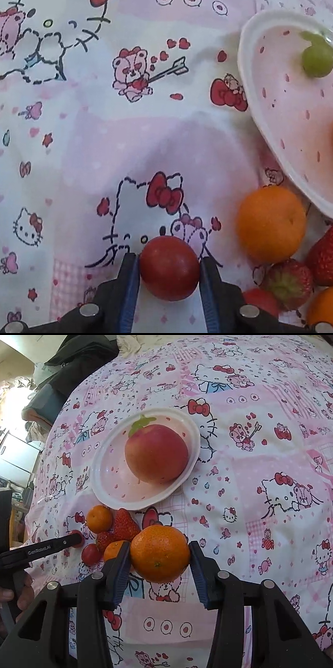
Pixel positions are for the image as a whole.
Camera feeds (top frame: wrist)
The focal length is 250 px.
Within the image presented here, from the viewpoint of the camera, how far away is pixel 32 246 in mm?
111

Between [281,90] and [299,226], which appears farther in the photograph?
[281,90]

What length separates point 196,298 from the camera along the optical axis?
123 mm

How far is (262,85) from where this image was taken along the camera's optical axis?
179 millimetres

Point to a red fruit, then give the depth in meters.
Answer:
(169, 268), 0.106 meters

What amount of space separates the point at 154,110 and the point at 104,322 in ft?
0.374

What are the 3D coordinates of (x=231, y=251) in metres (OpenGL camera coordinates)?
(0.039, -0.049, -0.140)

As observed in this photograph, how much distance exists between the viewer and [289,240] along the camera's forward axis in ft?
0.392

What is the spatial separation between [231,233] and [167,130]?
0.071m

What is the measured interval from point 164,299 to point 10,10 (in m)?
0.226

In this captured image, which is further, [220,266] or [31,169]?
[220,266]

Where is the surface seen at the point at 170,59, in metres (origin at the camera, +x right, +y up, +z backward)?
(0.003, 0.074, -0.164)

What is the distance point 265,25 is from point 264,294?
0.201 meters

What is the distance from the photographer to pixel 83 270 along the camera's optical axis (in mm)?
112

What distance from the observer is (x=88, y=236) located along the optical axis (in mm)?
114

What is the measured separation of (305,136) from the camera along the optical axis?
181 mm

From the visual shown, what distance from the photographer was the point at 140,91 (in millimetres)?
159

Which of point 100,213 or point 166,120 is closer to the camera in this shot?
point 100,213
